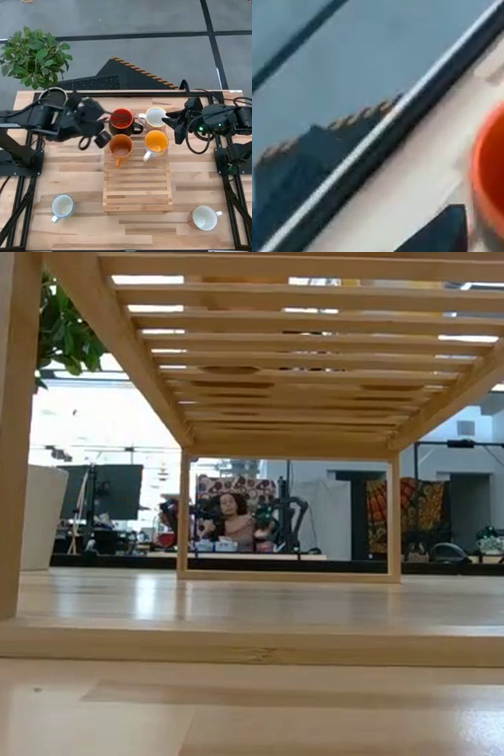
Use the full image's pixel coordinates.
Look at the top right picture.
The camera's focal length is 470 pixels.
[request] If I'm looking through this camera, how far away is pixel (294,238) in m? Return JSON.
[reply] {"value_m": 0.5}
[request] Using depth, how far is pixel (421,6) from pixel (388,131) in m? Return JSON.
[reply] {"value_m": 1.7}
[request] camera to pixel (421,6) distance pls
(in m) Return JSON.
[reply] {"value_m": 2.1}
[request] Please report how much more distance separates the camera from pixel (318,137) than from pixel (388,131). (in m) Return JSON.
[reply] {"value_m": 0.4}
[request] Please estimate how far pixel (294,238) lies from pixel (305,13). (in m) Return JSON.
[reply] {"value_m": 1.9}
